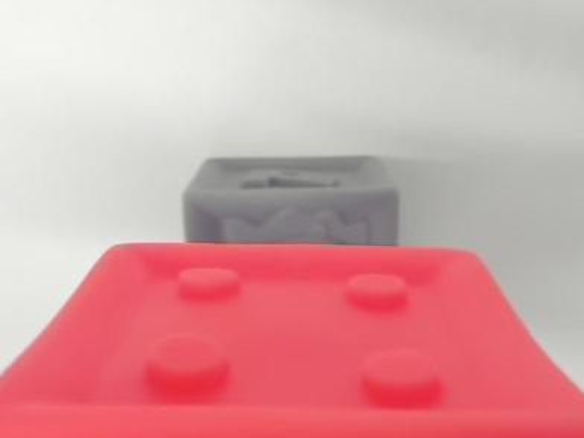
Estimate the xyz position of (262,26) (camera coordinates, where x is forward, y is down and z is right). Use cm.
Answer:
(22.9, -5.7, -0.9)

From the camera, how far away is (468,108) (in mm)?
234

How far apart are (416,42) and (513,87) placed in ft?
0.107

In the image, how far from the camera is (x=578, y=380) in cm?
25.4

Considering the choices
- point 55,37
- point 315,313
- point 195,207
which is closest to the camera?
point 315,313

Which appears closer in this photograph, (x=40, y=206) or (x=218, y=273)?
(x=218, y=273)

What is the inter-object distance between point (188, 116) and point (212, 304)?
15.4 centimetres

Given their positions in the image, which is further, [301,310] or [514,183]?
[514,183]

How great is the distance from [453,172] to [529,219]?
2.9 cm

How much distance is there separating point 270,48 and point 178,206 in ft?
0.187

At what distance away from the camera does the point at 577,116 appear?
23.4 cm

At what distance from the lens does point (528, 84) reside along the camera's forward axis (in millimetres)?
232

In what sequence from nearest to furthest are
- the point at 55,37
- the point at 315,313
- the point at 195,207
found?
the point at 315,313 → the point at 195,207 → the point at 55,37

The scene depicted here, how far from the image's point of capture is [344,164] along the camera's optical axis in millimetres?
235

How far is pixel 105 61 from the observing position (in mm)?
232

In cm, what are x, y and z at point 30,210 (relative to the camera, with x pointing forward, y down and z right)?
(24.3, -0.2, -8.3)

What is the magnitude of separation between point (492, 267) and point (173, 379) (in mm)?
191

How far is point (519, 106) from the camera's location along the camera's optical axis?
23.3cm

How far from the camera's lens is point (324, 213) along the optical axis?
19.1 centimetres

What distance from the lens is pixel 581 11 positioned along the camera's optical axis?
0.745 ft

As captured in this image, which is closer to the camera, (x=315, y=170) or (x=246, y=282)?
(x=246, y=282)

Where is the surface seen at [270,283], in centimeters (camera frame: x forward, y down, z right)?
(9.5, 0.8, -0.3)
